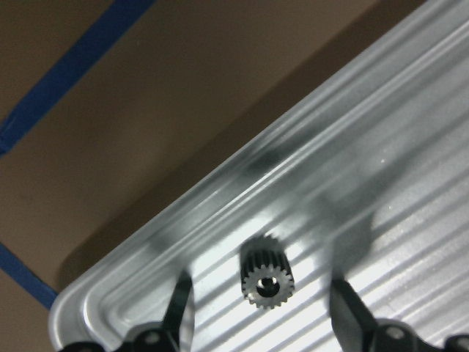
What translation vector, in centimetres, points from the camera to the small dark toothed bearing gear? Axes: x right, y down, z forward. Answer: [1.3, 4.5, 14.1]
